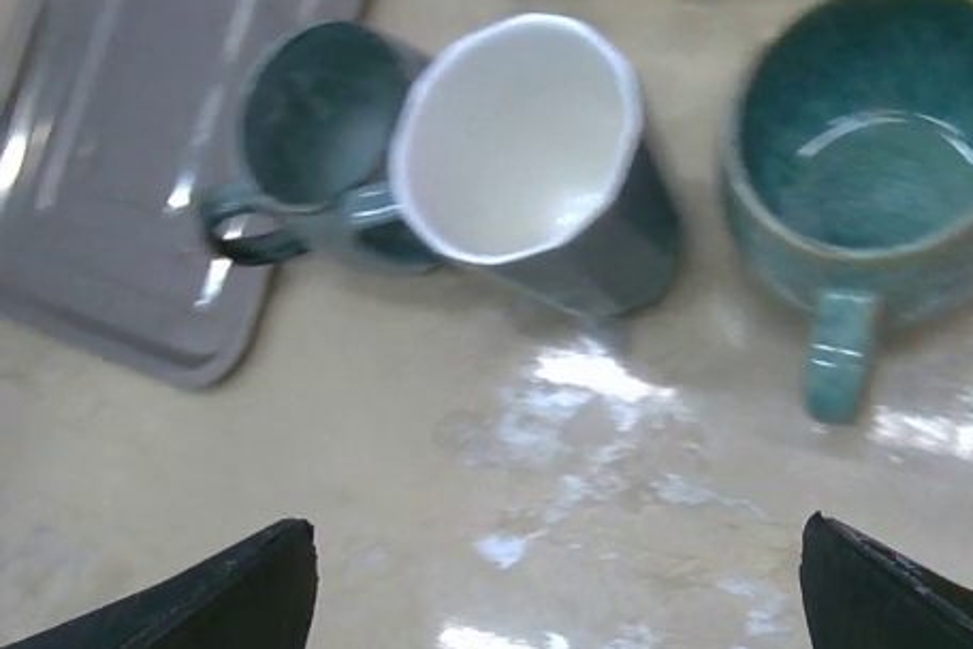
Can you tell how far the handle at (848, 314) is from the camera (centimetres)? About 26.1 cm.
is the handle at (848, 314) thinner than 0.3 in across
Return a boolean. false
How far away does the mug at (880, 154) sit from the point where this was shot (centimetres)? 31.9 cm from the camera.
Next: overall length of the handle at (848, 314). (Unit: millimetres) 42 mm end to end.
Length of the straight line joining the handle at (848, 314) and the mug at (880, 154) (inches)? Just about 3.8 in.
